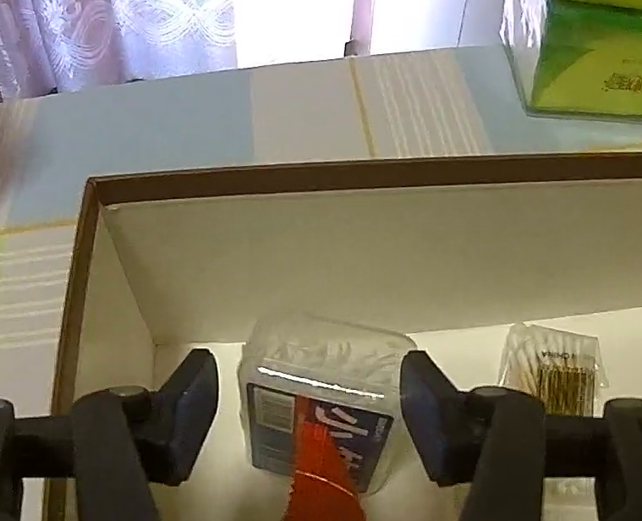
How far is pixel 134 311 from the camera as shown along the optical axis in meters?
0.250

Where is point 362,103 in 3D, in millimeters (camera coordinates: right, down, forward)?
(27, -101, 397)

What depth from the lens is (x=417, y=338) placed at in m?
0.298

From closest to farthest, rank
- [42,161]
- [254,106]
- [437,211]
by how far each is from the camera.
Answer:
[437,211], [42,161], [254,106]

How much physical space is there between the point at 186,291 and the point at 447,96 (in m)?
0.237

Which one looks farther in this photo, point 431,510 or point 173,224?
point 431,510

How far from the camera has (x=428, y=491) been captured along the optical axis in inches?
10.11

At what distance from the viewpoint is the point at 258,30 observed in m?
1.293

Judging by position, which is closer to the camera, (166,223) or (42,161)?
(166,223)

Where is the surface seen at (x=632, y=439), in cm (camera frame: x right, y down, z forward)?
(4.6, 2.7, 8.2)

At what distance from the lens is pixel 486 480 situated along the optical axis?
7.5 centimetres

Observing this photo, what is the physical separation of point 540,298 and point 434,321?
52mm

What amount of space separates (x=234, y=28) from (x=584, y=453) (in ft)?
4.341

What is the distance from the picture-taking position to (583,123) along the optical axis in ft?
1.299

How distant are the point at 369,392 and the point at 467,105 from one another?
262 millimetres

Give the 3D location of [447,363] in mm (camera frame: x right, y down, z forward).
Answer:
(60, 49, 292)

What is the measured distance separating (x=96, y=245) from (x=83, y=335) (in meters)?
0.034

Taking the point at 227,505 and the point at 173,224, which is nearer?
the point at 173,224

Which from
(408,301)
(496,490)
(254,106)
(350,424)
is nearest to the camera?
(496,490)

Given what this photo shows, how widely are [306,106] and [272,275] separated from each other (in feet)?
0.584

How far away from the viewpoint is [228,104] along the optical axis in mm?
393

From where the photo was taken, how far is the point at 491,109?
0.399 m

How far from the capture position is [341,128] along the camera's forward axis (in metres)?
0.383
